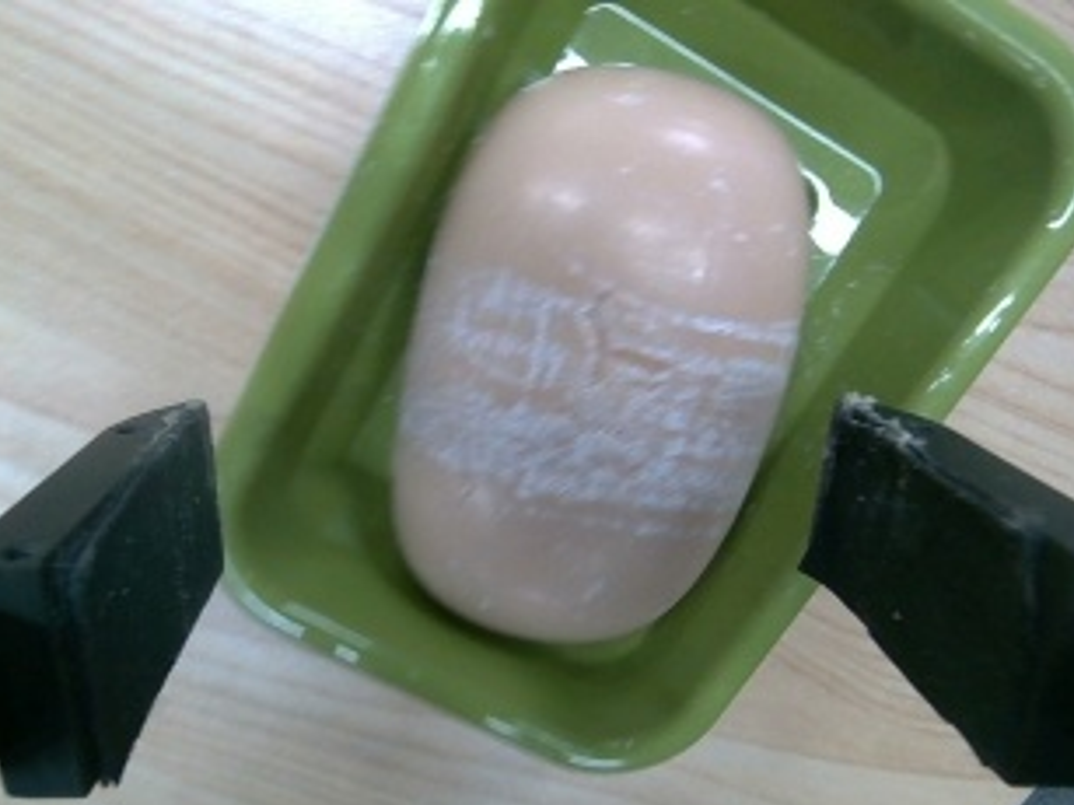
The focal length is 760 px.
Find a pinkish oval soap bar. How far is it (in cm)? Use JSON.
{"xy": [606, 351], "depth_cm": 10.7}
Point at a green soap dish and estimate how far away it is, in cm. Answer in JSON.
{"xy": [1033, 194], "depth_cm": 10.6}
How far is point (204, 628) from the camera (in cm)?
16.2
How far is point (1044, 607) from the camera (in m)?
0.06
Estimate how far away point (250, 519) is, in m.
0.12
